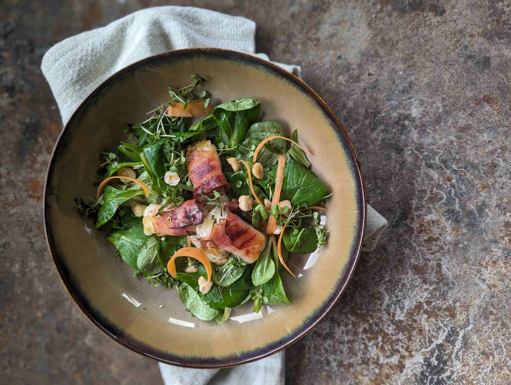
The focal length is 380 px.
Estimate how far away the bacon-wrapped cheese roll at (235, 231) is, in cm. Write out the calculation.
Endpoints: (204, 217), (257, 258)
Real size ≈ 5.0 cm
Size in the image = √((257 - 204)² + (258 - 217)²) = 67 px
Distance from the camera = focal length · real size / size in the image = 380 · 5.0 / 67 = 28.4 cm
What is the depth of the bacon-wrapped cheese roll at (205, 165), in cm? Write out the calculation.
Endpoints: (199, 141), (210, 194)
Real size ≈ 4.0 cm
Size in the image = √((210 - 199)² + (194 - 141)²) = 54 px
Distance from the camera = focal length · real size / size in the image = 380 · 4.0 / 54 = 28.1 cm
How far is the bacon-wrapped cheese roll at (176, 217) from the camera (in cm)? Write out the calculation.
Endpoints: (142, 222), (203, 215)
Real size ≈ 4.4 cm
Size in the image = √((203 - 142)² + (222 - 215)²) = 61 px
Distance from the camera = focal length · real size / size in the image = 380 · 4.4 / 61 = 27.4 cm
